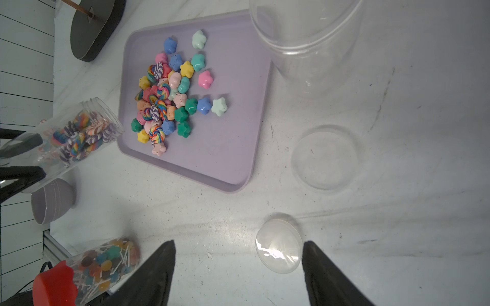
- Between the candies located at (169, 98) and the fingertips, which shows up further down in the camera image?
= the fingertips
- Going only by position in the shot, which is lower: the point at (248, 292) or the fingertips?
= the point at (248, 292)
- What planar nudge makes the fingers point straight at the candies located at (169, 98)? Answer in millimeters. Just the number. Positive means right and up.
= -114, 38
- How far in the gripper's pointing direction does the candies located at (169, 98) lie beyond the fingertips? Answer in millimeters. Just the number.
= 223
